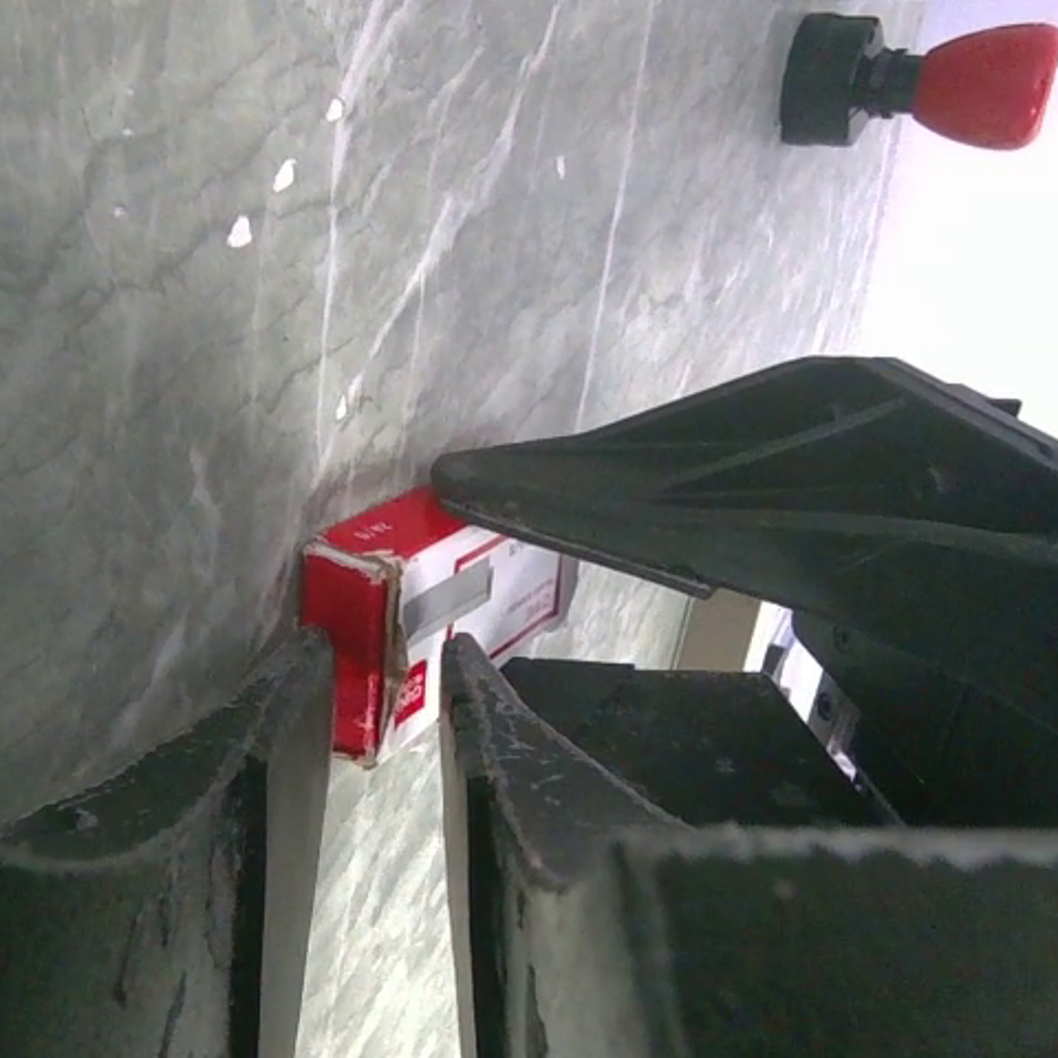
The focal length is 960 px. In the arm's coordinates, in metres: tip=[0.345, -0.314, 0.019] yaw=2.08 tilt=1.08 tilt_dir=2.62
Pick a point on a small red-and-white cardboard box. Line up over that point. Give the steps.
Small red-and-white cardboard box: pixel (415, 578)
Where the gripper would land: (311, 621)
Error right in the image ≈ 0.009 m
Error up in the image ≈ 0.009 m
Image right, in the arm's axes = (cos(yaw), sin(yaw)) = (cos(2.08), sin(2.08)) = (-0.487, 0.873)
Image up, in the arm's axes = (-sin(yaw), cos(yaw)) = (-0.873, -0.487)
Move = error right · image right + error up · image up = 0.009 · (-0.487, 0.873) + 0.009 · (-0.873, -0.487) = (-0.012, 0.003) m
New position = tip + move = (0.345, -0.314) + (-0.012, 0.003) = (0.333, -0.311) m
Distance to move = √((-0.012)² + 0.003²) = 0.012 m
Lined up to begin with (within 0.02 m)? 0.012 < 0.02, so yes
